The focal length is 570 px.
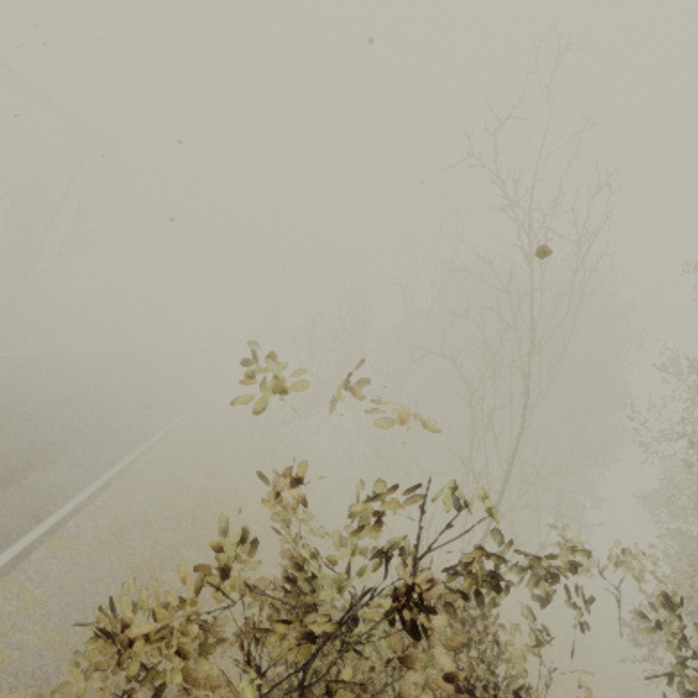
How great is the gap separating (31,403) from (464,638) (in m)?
19.5

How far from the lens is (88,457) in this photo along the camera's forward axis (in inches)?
659

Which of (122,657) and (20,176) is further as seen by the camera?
(20,176)

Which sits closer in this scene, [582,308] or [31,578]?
[31,578]

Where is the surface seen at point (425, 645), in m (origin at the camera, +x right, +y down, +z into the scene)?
(0.51, 2.01, 3.81)

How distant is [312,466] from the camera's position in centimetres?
3187

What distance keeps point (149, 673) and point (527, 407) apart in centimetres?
1214

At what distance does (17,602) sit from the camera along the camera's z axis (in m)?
9.35

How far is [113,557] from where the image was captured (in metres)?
12.0

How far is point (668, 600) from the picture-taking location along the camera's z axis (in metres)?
4.28

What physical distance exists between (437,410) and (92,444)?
18103 mm

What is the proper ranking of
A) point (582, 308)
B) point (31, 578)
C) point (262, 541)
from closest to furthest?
point (31, 578)
point (262, 541)
point (582, 308)

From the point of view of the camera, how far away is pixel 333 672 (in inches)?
146

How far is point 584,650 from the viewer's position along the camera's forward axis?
23.0 meters

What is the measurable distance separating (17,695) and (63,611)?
3.05 m

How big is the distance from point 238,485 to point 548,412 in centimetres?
1654

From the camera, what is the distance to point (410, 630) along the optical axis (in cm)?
257

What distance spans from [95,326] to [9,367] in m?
23.0

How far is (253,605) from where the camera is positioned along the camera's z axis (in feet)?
13.2

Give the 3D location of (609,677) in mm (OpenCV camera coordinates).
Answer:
(9661, 12289, 21164)

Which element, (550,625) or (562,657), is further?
(550,625)

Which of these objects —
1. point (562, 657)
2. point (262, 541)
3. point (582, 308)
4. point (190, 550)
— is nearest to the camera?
point (190, 550)
